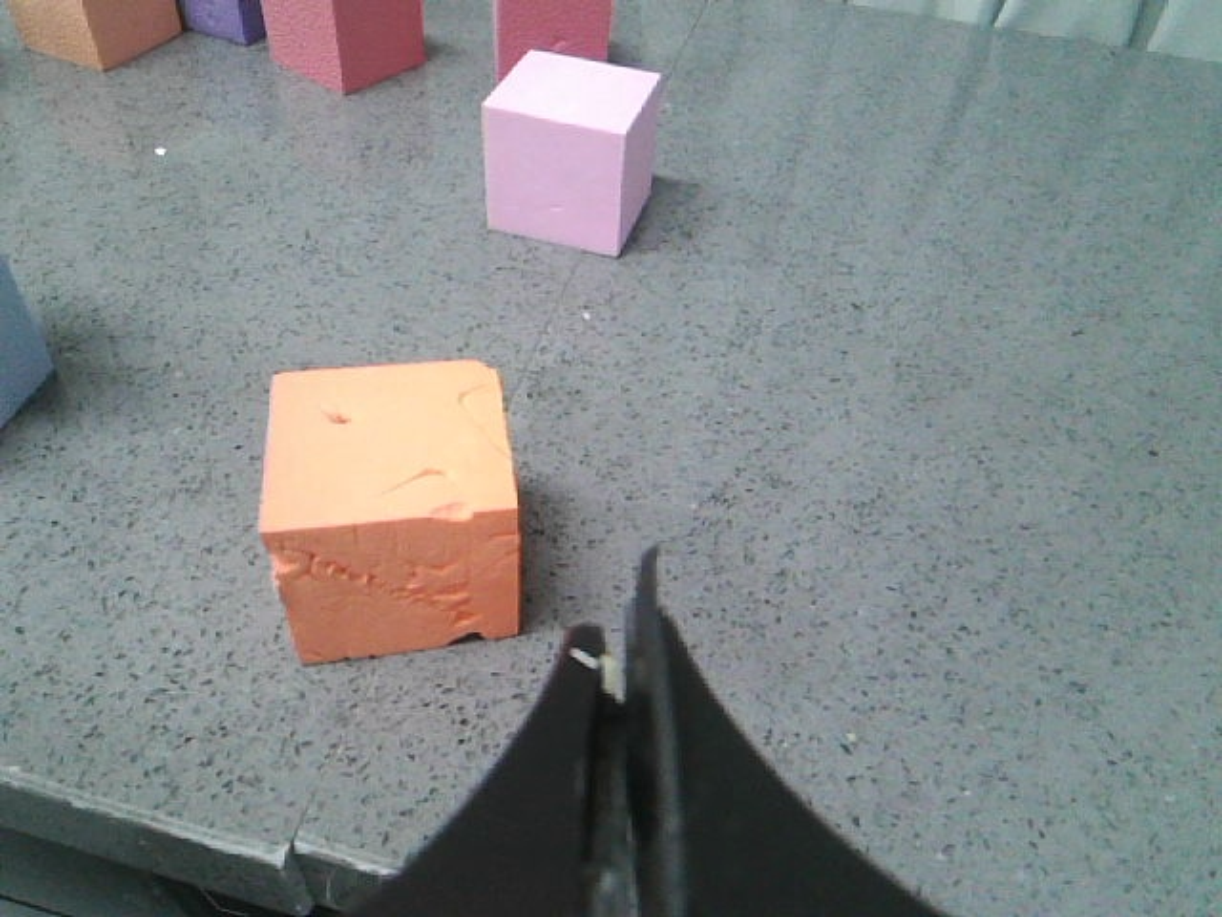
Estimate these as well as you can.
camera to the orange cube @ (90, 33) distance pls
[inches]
19.8in

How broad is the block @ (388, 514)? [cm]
6.2cm

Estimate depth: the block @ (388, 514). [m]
0.235m

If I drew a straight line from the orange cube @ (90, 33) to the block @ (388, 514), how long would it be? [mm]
419mm

